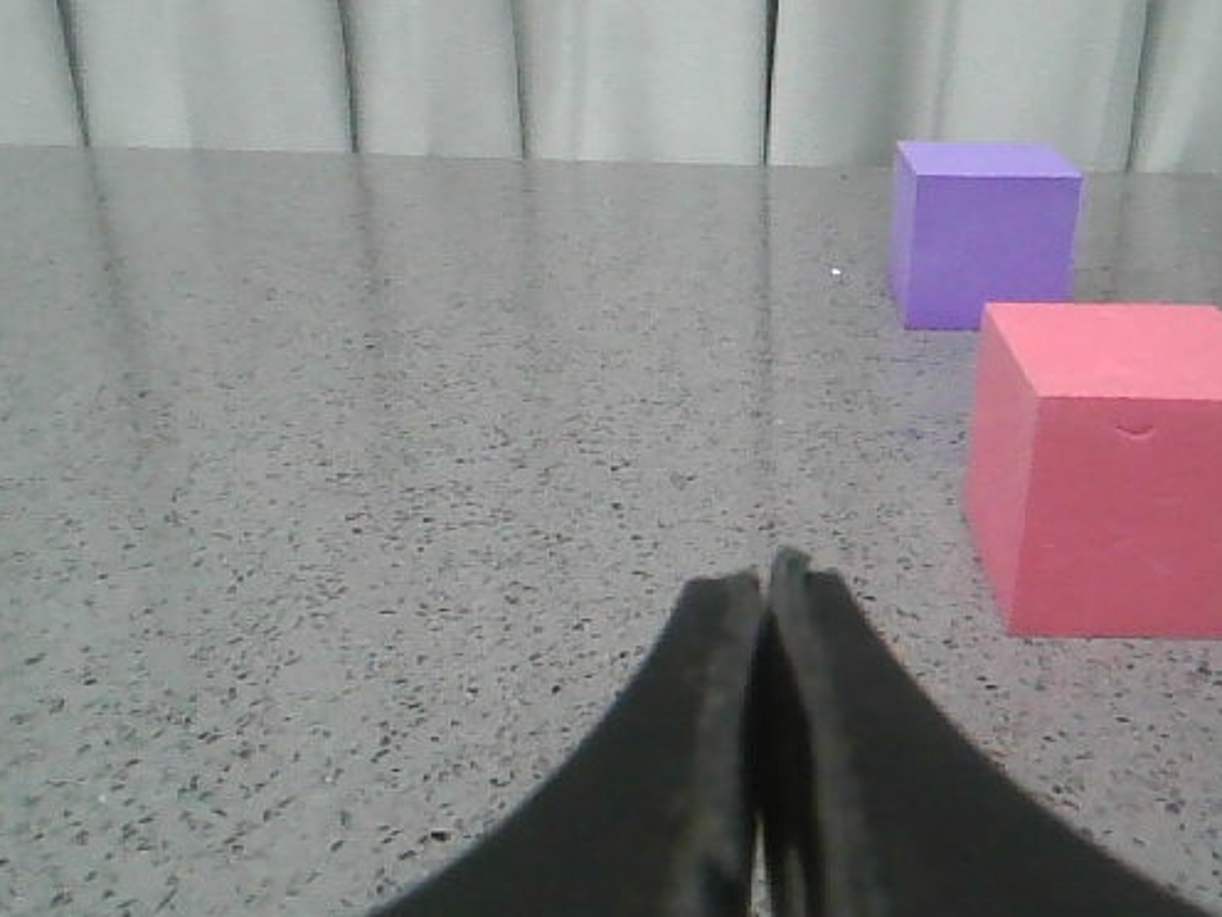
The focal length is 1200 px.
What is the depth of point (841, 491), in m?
0.340
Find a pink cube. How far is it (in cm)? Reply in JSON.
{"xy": [1139, 430], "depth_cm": 25.8}
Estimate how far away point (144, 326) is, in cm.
44.7
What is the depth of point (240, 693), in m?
0.253
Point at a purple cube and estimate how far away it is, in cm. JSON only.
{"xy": [986, 208], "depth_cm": 44.5}
